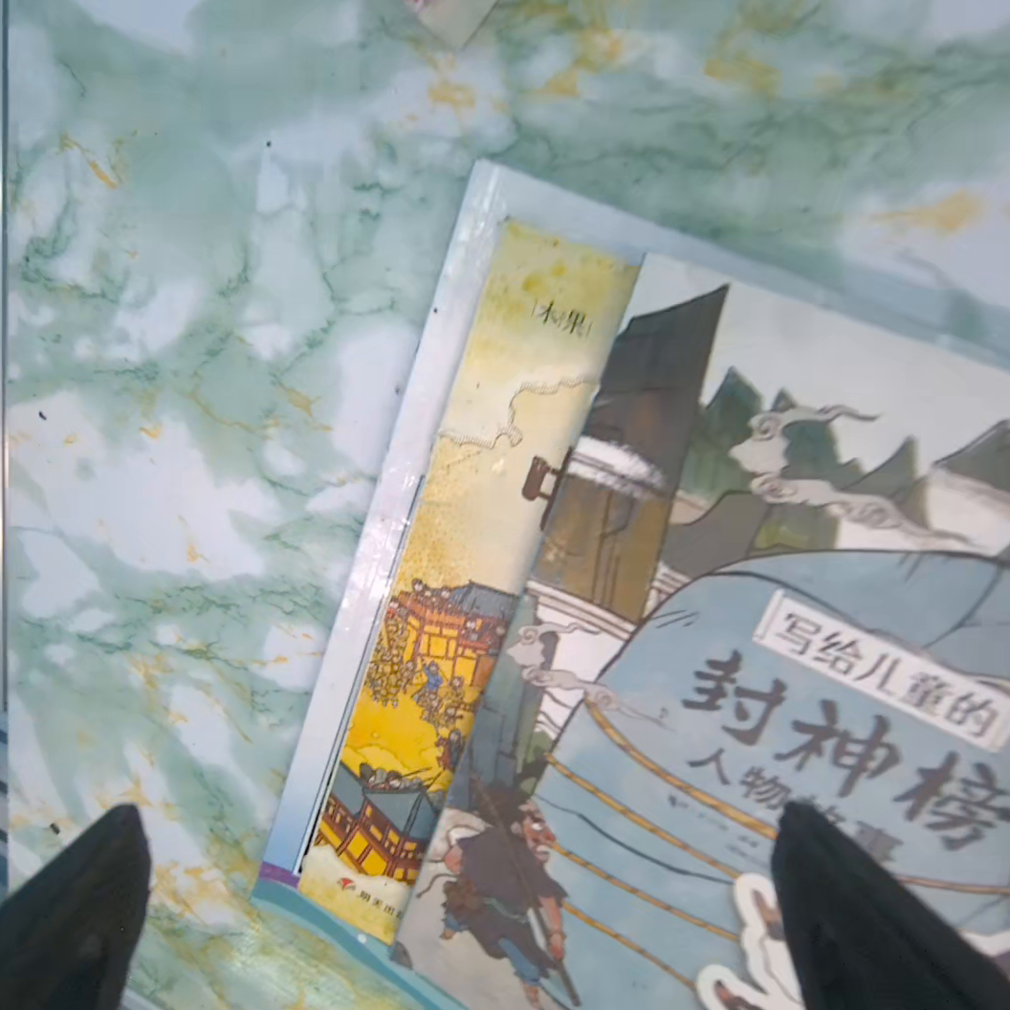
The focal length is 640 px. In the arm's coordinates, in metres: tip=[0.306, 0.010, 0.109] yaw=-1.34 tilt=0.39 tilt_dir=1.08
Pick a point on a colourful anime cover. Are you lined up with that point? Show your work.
Colourful anime cover: at (909, 592)
Going straight down, the gripper lands at: (544, 591)
Gap right in the image ≈ 0.087 m
Gap up in the image ≈ 0.011 m
Image right, in the arm's axes = (cos(yaw), sin(yaw)) = (cos(-1.34), sin(-1.34)) = (0.229, -0.973)
Image up, in the arm's axes = (-sin(yaw), cos(yaw)) = (0.973, 0.229)
Move = gap right × image right + gap up × image up = 0.087 × (0.229, -0.973) + 0.011 × (0.973, 0.229) = (0.031, -0.082) m
Goal = tip + move = (0.306, 0.010) + (0.031, -0.082) = (0.337, -0.072) m
Distance to move = √(0.031² + (-0.082)²) = 0.088 m
Lined up (within 0.02 m)? 0.088 ≥ 0.02, so no
